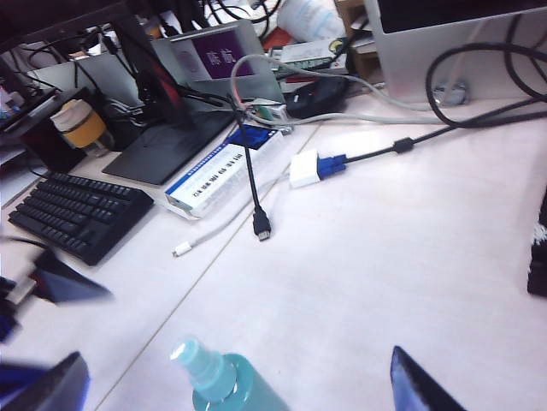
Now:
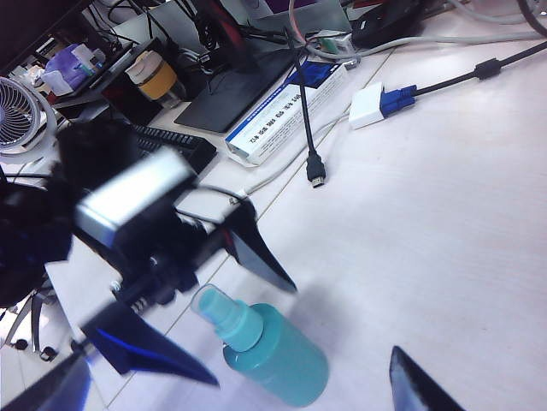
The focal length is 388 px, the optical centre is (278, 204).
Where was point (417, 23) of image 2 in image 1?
[342, 101]
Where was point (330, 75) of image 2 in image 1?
[268, 139]
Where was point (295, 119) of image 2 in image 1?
[237, 176]
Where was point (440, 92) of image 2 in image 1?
[366, 162]
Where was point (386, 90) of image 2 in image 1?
[321, 156]
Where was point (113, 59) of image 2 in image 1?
[32, 104]
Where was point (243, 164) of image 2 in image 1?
[185, 217]
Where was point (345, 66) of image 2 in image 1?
[282, 132]
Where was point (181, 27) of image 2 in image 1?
[113, 80]
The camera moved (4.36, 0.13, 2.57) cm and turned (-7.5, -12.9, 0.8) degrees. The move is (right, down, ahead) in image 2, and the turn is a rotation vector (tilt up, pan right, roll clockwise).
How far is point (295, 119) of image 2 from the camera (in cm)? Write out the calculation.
In image 1: (237, 176)
Lens distortion: small
Without the rotation = (237, 176) rotated by (7.5, 12.9, -0.8) degrees = (324, 124)
Shift in x = 324 − 295 = 29 px
Pixels from centre = 324 − 278 = 46 px
Depth = (focal length × move right − pixels from centre × move ahead) ÷ shift = (388 × 4.36 − 46 × 2.57) ÷ 29 = (1691.68 − 118.22) ÷ 29 = 1573.46 ÷ 29 = 54.3 cm
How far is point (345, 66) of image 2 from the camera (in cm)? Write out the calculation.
In image 1: (282, 132)
Lens distortion: small
Without the rotation = (282, 132) rotated by (7.5, 12.9, -0.8) degrees = (371, 74)
Shift in x = 371 − 345 = 26 px
Pixels from centre = 371 − 278 = 93 px
Depth = (focal length × move right − pixels from centre × move ahead) ÷ shift = (388 × 4.36 − 93 × 2.57) ÷ 26 = (1691.68 − 239.01) ÷ 26 = 1452.67 ÷ 26 = 55.9 cm
